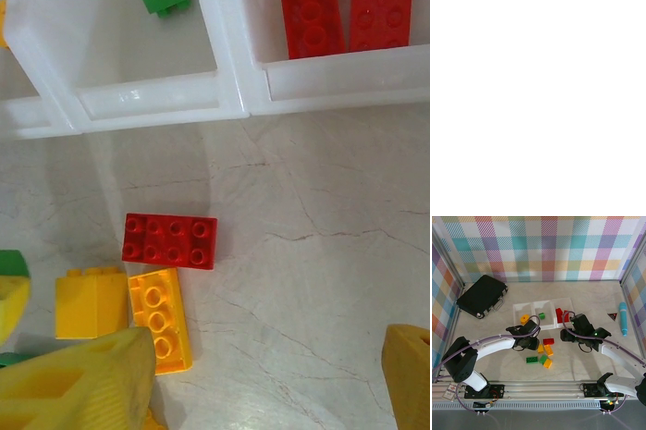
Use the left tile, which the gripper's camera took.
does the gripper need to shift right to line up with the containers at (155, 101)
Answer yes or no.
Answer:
no
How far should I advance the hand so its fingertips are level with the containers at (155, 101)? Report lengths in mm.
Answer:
156 millimeters
